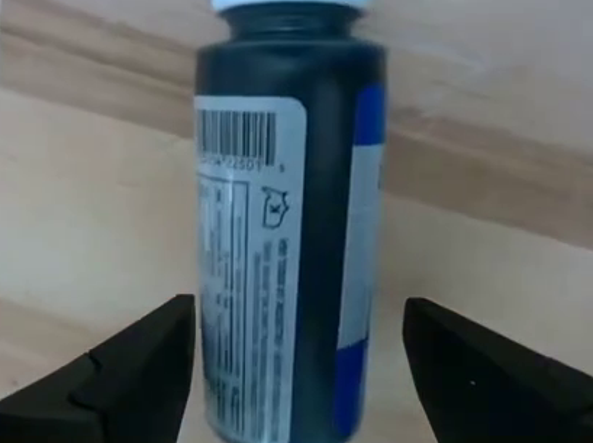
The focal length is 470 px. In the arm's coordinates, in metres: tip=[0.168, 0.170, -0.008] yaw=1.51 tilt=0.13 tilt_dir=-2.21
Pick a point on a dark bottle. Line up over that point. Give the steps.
Dark bottle: pixel (287, 220)
Where the gripper would land: (303, 315)
Error right in the image ≈ -0.004 m
Error up in the image ≈ 0.028 m
Image right, in the arm's axes = (cos(yaw), sin(yaw)) = (cos(1.51), sin(1.51)) = (0.061, 0.998)
Image up, in the arm's axes = (-sin(yaw), cos(yaw)) = (-0.998, 0.061)
Move = error right · image right + error up · image up = -0.004 · (0.061, 0.998) + 0.028 · (-0.998, 0.061) = (-0.028, -0.002) m
Goal = tip + move = (0.168, 0.170) + (-0.028, -0.002) = (0.140, 0.168) m
Length of the move = √((-0.028)² + (-0.002)²) = 0.028 m
Lined up already (within 0.02 m)? 0.028 ≥ 0.02, so no
